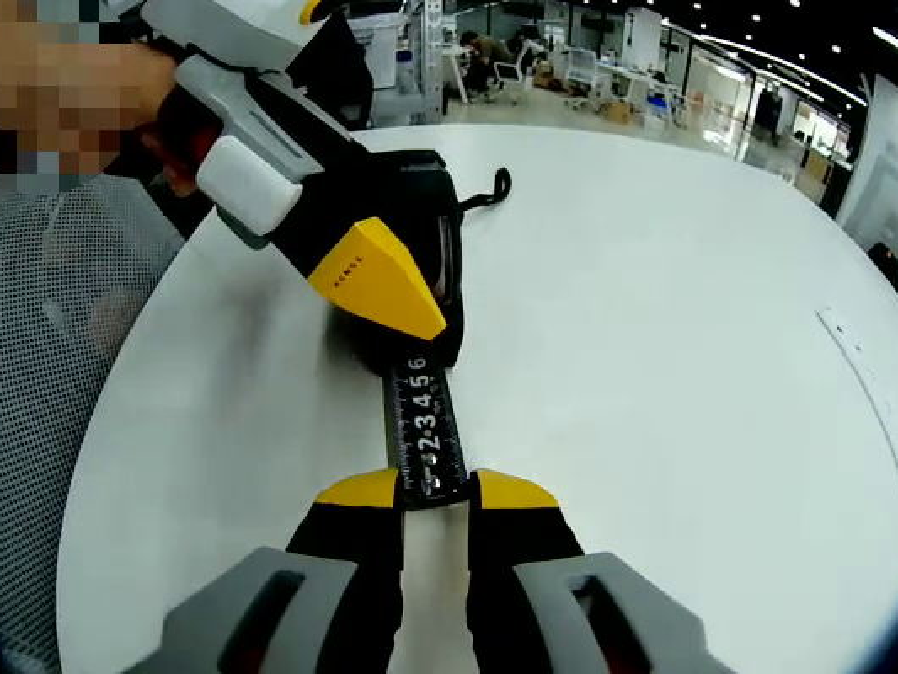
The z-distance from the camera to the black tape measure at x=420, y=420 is 5.1 in.
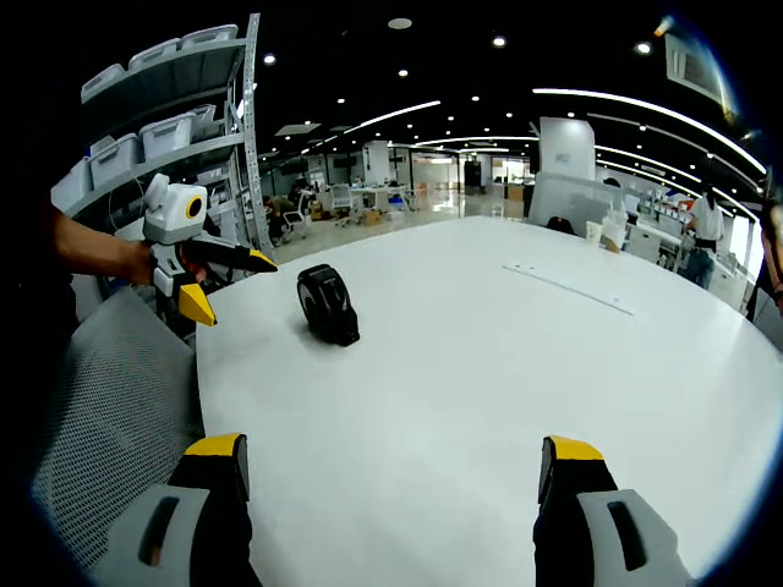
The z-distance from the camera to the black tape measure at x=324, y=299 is 11.6 in.
